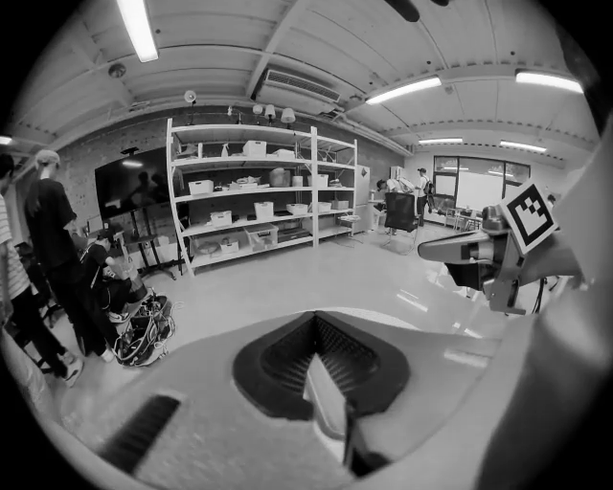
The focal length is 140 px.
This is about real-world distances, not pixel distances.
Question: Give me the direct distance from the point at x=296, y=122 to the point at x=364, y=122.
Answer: 6.3 ft

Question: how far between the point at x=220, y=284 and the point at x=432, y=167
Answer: 22.4 ft

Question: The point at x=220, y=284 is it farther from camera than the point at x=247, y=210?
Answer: no

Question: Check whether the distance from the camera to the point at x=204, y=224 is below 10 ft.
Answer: yes

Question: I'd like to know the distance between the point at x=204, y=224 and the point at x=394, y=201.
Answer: 9.4 ft

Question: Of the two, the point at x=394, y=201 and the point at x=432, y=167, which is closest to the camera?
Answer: the point at x=394, y=201

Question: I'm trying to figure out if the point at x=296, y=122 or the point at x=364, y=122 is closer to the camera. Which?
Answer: the point at x=296, y=122

